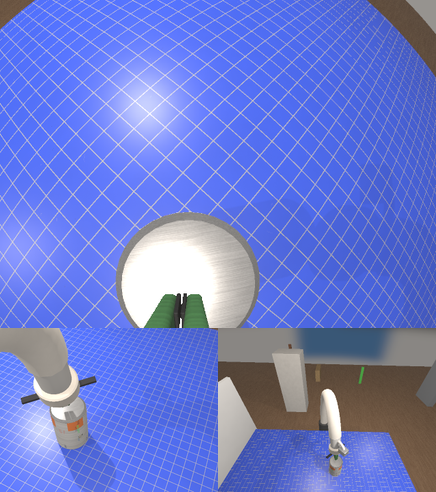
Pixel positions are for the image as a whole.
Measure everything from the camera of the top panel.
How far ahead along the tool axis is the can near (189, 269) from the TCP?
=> 0.6 inches
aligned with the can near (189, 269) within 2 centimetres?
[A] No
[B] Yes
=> B
